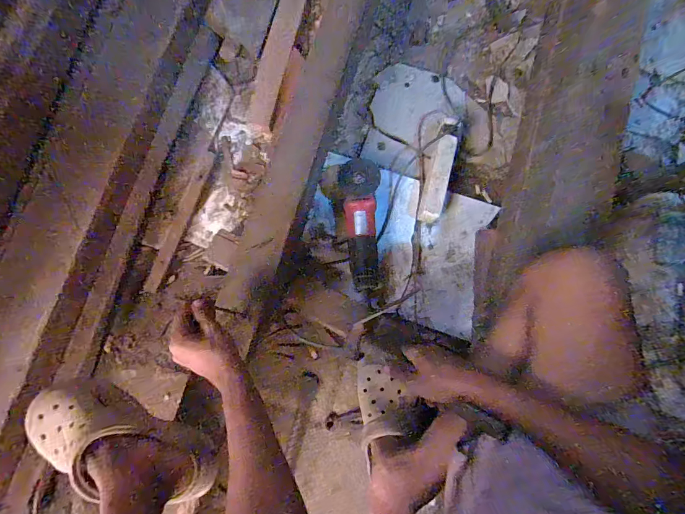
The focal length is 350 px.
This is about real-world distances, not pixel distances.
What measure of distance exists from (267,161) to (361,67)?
0.330m

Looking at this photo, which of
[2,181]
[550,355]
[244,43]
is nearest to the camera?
[550,355]

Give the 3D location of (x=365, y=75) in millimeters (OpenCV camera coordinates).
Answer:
(55, -444, 864)

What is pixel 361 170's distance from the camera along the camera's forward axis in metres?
0.752

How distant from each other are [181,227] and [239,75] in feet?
1.325

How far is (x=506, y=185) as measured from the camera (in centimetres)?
79.0

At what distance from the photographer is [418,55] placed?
2.935ft

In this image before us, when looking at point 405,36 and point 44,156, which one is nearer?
point 44,156

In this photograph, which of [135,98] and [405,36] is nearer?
[135,98]

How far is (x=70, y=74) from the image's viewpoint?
692 millimetres

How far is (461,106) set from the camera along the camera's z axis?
85.6 cm

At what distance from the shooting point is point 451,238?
2.573 ft

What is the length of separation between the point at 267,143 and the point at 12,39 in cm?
47.0

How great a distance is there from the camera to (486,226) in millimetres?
781

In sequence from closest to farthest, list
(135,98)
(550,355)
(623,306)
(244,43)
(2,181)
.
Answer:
(623,306), (550,355), (2,181), (135,98), (244,43)

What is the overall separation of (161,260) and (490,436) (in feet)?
2.273

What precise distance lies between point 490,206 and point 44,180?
901mm

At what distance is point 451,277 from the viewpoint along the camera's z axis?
0.770m

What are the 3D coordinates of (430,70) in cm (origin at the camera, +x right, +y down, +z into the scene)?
(22.3, -47.2, 89.0)

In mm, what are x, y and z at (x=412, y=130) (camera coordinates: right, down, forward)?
(165, -299, 836)

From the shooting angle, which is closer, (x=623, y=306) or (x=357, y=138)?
(x=623, y=306)

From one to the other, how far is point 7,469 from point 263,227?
611mm

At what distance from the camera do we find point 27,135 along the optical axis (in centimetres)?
64.4
